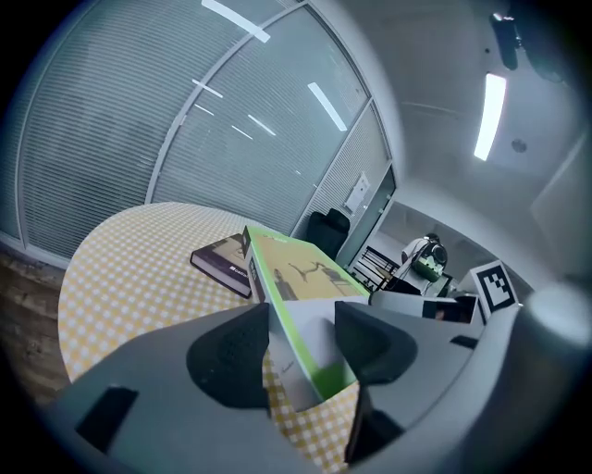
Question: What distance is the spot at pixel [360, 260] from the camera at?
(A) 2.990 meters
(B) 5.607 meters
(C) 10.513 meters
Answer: A

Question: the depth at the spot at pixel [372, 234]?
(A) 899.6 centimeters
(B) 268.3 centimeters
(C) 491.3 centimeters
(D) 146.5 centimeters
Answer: B

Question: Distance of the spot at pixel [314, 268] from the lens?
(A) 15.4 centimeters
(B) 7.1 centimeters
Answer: A

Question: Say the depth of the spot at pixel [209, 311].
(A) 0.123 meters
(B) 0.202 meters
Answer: B

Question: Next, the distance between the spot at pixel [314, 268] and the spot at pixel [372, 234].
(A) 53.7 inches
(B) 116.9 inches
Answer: B

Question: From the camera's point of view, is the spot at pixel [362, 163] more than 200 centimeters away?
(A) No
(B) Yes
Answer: A

